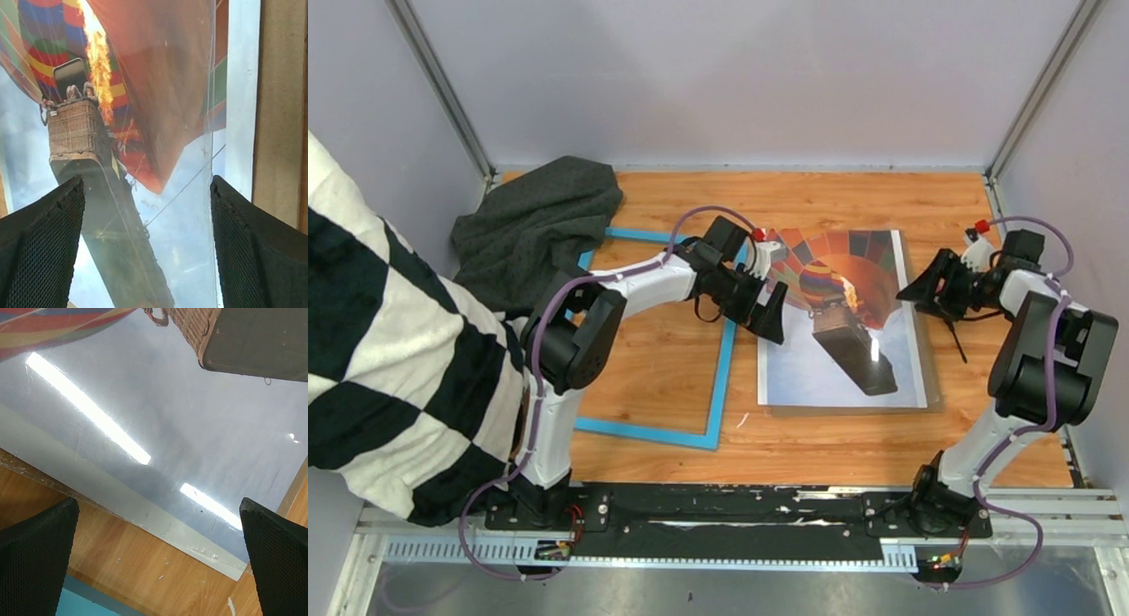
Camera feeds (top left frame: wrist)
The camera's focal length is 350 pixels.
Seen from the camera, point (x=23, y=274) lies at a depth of 8.5 cm.
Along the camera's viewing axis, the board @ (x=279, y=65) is 14.4 cm out.
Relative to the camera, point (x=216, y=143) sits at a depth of 17.8 cm.
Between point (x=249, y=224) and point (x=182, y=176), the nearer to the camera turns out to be point (x=249, y=224).
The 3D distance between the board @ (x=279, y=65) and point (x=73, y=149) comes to 17.8 cm.
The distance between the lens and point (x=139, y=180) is 22.9 cm.
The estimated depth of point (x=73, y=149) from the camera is 27.6 cm.
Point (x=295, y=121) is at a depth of 14.6 cm.
